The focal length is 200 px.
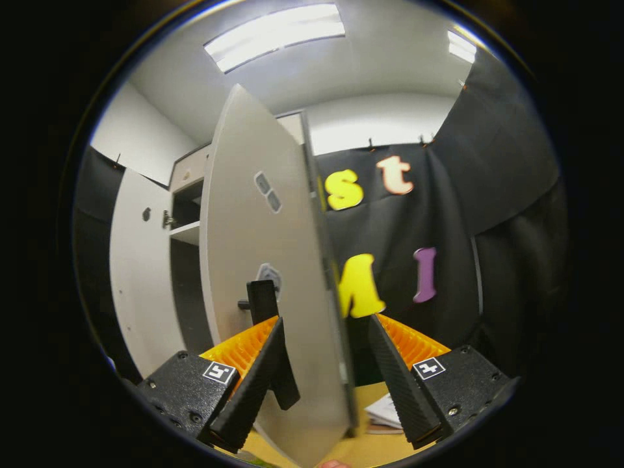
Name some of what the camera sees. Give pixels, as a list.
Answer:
- dark bar handle (261, 300)

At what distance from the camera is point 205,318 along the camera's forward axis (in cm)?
54.7

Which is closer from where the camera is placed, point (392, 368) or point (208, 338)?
point (392, 368)

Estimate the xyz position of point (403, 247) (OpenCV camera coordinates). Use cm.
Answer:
(38.9, 6.2, 77.5)

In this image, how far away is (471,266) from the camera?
707 mm

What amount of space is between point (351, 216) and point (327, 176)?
0.786 feet

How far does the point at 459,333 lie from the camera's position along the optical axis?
2.154 feet

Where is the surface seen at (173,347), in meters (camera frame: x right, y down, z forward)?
(-0.400, 0.346, 0.338)

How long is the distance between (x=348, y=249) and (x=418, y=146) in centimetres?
75.5

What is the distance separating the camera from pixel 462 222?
74.7 cm

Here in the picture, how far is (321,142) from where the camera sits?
96.8cm

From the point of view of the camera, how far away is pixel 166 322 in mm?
362

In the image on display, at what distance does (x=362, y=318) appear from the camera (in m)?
0.75

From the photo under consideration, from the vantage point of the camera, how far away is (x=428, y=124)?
881 millimetres

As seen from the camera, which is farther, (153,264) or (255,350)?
(153,264)

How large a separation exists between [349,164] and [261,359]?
0.92 metres

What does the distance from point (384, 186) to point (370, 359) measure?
903 mm

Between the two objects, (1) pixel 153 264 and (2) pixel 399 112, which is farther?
(2) pixel 399 112
